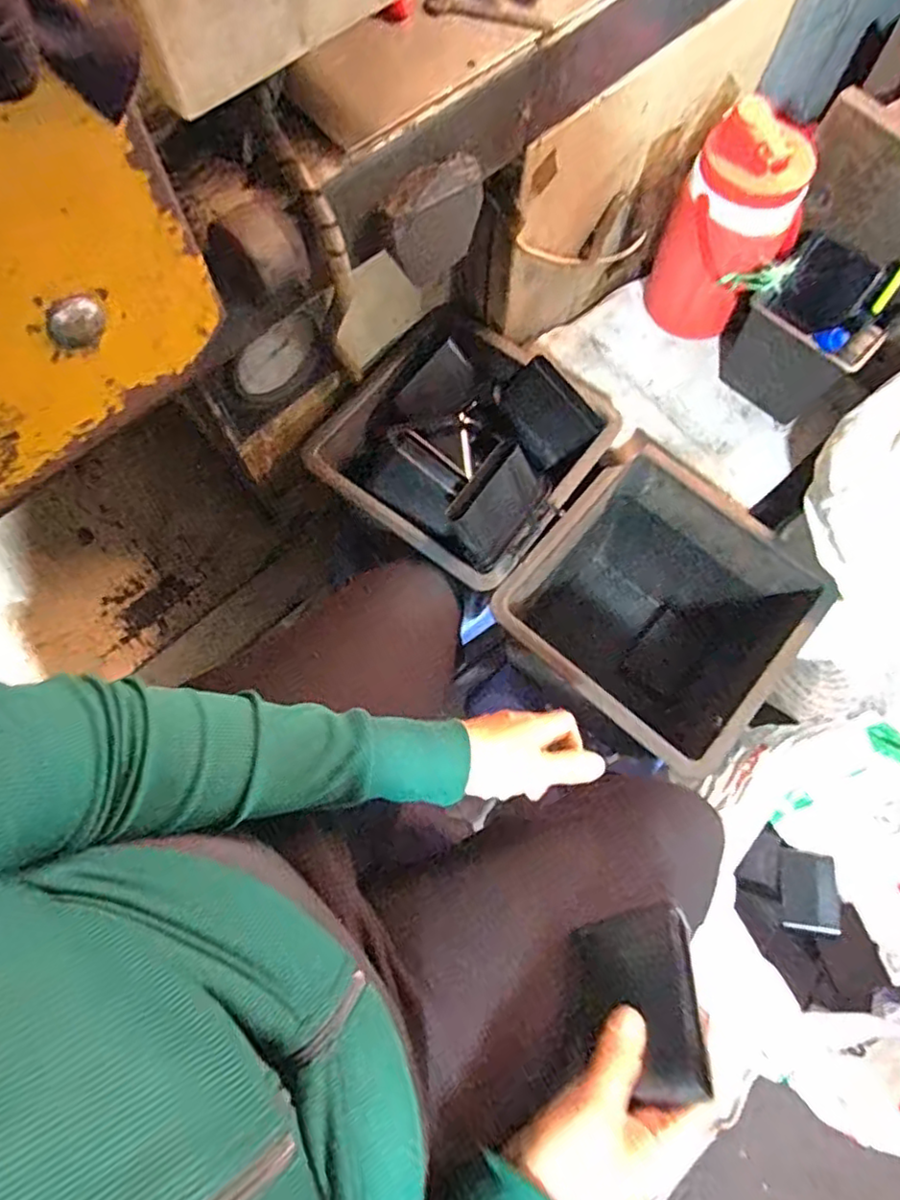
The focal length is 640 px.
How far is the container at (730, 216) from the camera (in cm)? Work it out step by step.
Endpoints: (786, 117), (677, 338)
Real size: about 27.1 cm
Apparent size = sqrt((786 - 677)^2 + (338 - 117)^2) = 246 px
Depth = focal length * real size / apparent size = 640 * 27.1 / 246 = 70.5 cm
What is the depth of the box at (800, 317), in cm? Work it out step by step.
Endpoints: (803, 232), (802, 415)
Real size: about 20.5 cm
Apparent size = sqrt((803 - 802)^2 + (415 - 232)^2) = 183 px
Depth = focal length * real size / apparent size = 640 * 20.5 / 183 = 71.7 cm
